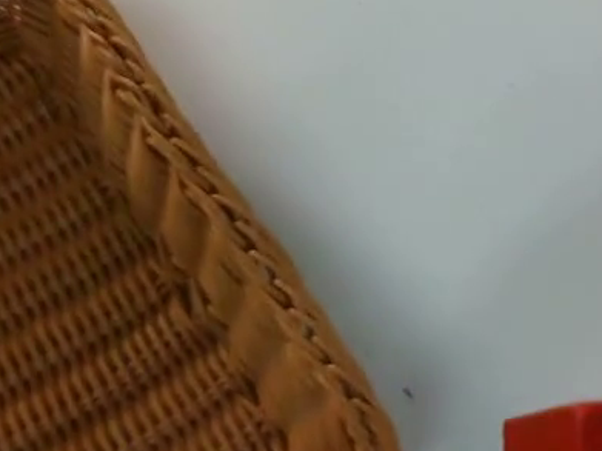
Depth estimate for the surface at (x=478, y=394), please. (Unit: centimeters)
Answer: Approx. 36.8 centimeters.
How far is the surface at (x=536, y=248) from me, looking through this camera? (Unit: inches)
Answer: Approx. 15.4 inches.
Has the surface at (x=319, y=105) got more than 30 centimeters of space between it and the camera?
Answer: Yes.
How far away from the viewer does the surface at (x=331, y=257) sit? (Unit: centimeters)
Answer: Approx. 39.3 centimeters.
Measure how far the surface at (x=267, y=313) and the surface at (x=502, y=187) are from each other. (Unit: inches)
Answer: Approx. 5.4 inches.
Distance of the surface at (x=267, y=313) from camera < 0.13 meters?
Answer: No.
